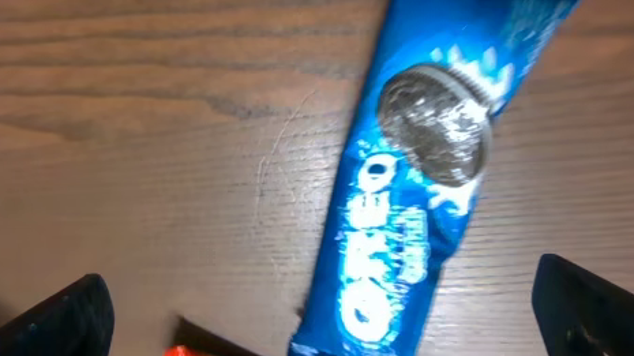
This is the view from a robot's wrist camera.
The end effector reaches the blue Oreo packet at pixel [480, 8] with its fingertips after moving 5.3 cm right, 5.2 cm up and 7.4 cm forward.
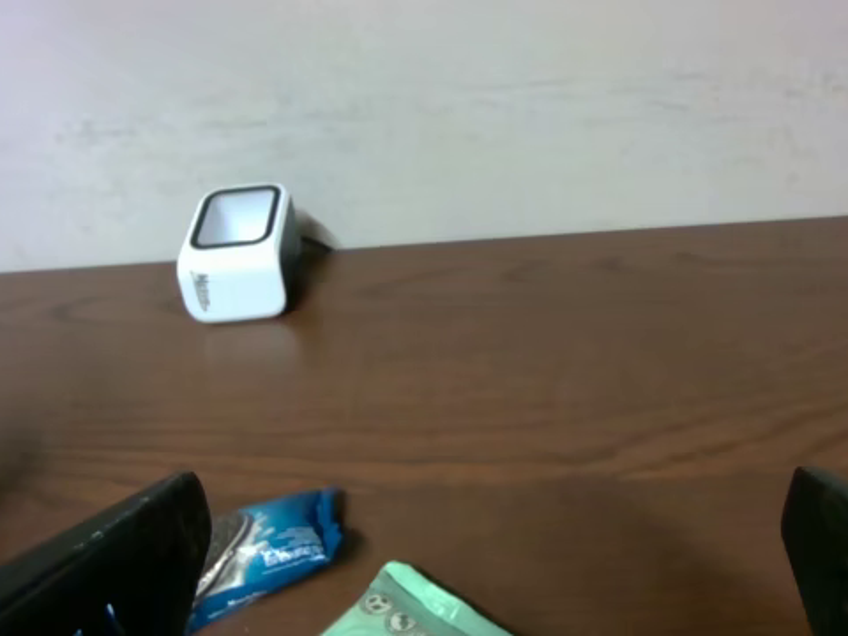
The end effector reaches the blue Oreo packet at pixel [274, 539] with its fingertips after moving 10.0 cm left, 13.4 cm down and 12.6 cm forward.
